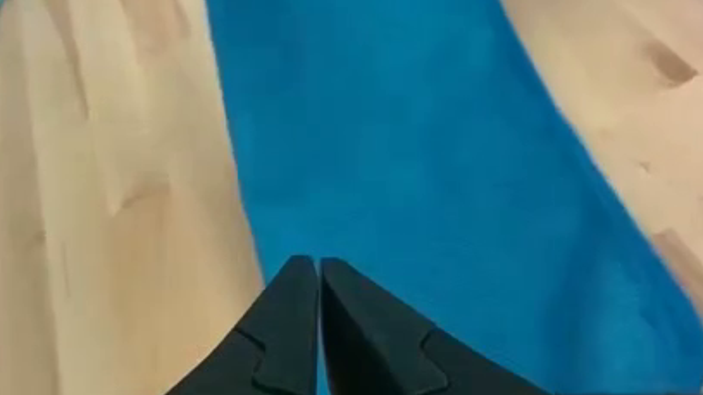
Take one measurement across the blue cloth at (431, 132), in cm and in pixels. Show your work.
Actual span ≈ 14.0 cm
Edges: (253, 234), (535, 74)
Apparent span = √((535 − 253)² + (234 − 74)²) = 324 px
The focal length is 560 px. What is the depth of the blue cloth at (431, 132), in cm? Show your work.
Distance from the camera = focal length × actual span ÷ apparent span = 560 × 14.0 ÷ 324 = 24.2 cm
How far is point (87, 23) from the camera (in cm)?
41.0
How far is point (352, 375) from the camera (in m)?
0.083
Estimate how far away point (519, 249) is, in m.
0.204
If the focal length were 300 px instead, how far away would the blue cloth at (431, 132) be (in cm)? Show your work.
Distance from the camera = focal length × actual span ÷ apparent span = 300 × 14.0 ÷ 324 = 13.0 cm
